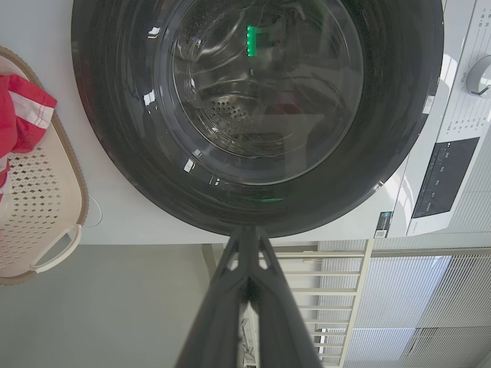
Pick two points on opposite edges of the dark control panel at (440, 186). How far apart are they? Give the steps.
Physical size: about 15.4 cm
Edges: (430, 215), (457, 140)
Size in the image = sqrt((457 - 430)^2 + (215 - 140)^2) = 80 px
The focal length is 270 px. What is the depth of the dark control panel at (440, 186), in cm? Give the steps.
Distance from the camera = focal length * physical size / size in the image = 270 * 15.4 / 80 = 52.0 cm
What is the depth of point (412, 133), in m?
0.370
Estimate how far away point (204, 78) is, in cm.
41.1
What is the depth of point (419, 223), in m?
0.539
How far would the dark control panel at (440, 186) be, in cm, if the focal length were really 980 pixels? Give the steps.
Distance from the camera = focal length * physical size / size in the image = 980 * 15.4 / 80 = 188.7 cm
